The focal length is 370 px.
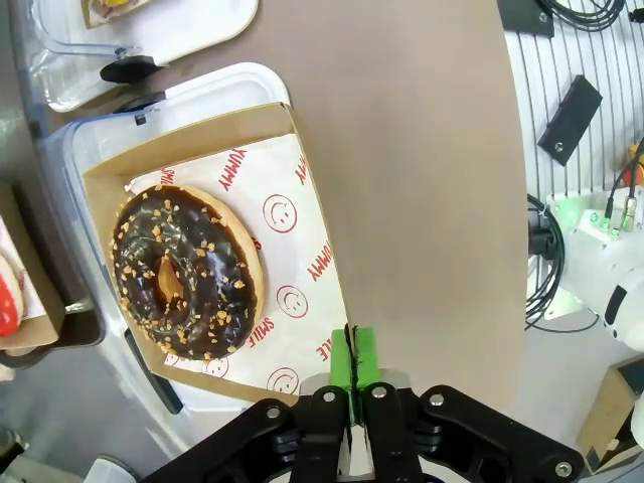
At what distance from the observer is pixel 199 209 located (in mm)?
147

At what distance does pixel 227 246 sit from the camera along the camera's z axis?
0.477 ft

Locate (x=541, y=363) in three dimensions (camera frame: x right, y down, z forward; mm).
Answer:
(1135, 604, 1567)

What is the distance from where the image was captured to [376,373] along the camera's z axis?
117 millimetres

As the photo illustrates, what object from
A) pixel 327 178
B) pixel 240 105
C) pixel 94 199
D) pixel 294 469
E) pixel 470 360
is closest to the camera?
pixel 294 469

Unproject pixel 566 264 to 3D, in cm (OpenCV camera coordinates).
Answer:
(42.0, 3.1, 52.7)

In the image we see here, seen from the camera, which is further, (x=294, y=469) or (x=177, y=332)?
(x=177, y=332)

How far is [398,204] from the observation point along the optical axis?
40.4cm

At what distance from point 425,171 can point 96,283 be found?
13.44 inches

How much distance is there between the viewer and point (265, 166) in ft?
0.490

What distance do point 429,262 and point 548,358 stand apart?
5.359 ft

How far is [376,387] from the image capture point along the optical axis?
0.106 metres

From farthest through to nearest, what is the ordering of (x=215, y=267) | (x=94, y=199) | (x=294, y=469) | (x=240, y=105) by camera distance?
1. (x=240, y=105)
2. (x=94, y=199)
3. (x=215, y=267)
4. (x=294, y=469)

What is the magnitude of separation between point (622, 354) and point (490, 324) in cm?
199.0

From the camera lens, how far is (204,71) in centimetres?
35.5

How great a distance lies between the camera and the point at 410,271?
0.435 metres

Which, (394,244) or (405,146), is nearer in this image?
(405,146)

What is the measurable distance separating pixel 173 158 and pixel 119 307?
0.156 metres

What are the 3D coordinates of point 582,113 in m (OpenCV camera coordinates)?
(0.419, -0.213, 0.450)

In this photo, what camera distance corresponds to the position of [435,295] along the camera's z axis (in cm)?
44.6

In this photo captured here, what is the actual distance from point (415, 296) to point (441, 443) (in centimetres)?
36.5

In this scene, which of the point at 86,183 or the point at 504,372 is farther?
the point at 504,372
